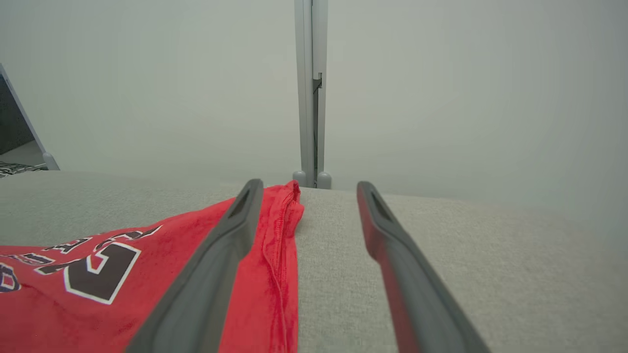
Can you measure point (449, 126) to point (454, 72)? Answer in m. Just the number.
0.116

If I'm looking through this camera, how far away is point (135, 267)? Answer in m. Just the number.
0.190

Straight-line distance, point (142, 119) to point (135, 267)? Answer in m. Just the number.
0.646

Depth-wise, point (449, 126) or point (142, 119): which comes first?
point (449, 126)

In this picture, how far from the camera is point (139, 145)? Answer in m. Just the number.
0.732

How far does point (143, 50) lie from the point of view of this shot? Answer in m. Just the number.
0.585

If I'm looking through this camera, how far away is point (96, 170)? Answer in m. Just the number.
0.818

